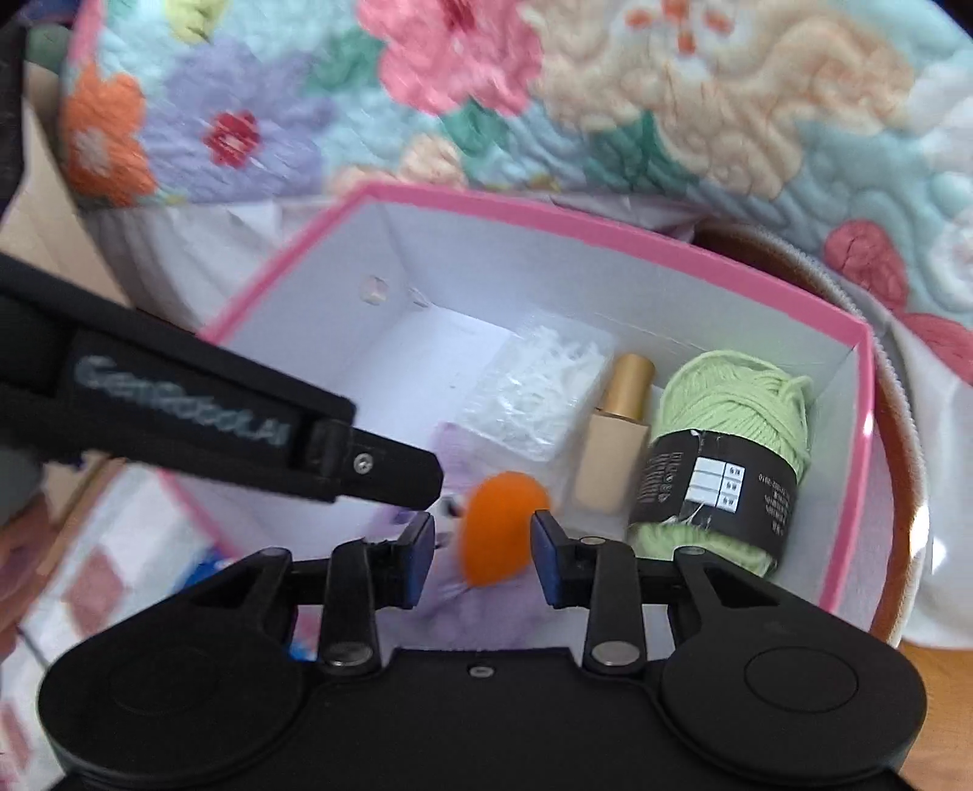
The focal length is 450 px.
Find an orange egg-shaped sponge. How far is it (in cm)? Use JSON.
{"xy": [494, 531], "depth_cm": 17.7}
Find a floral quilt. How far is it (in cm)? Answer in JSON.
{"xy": [674, 83], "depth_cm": 12.4}
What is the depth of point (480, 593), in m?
0.188
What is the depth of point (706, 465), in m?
0.159
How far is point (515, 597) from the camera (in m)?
0.187
